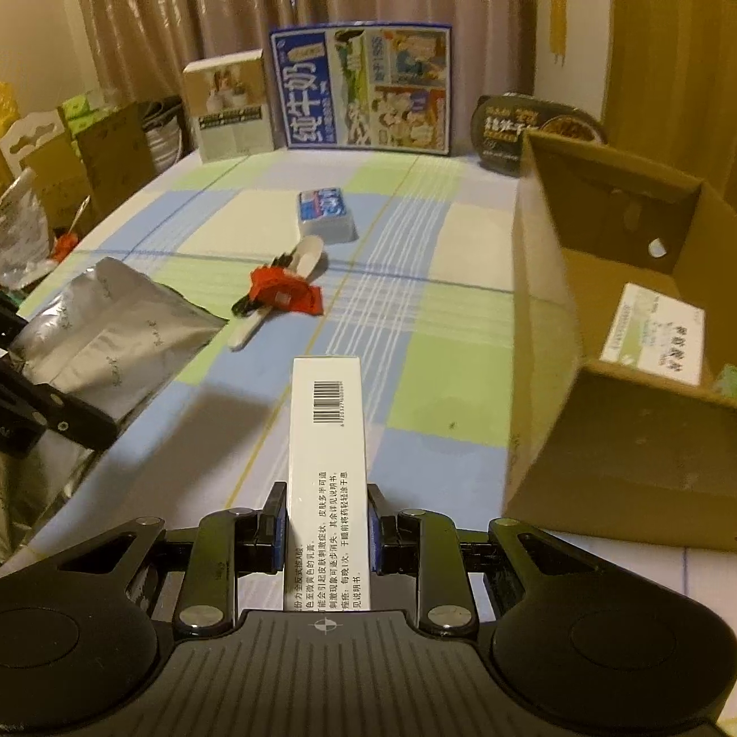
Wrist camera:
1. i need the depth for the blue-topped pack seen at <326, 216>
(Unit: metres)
0.41
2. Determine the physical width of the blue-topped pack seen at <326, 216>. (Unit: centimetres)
6
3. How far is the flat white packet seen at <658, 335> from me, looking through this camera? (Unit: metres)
0.22
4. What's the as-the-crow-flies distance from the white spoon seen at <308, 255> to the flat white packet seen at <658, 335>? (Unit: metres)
0.32
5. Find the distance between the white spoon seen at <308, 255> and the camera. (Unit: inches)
16
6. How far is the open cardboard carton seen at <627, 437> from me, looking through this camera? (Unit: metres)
0.14
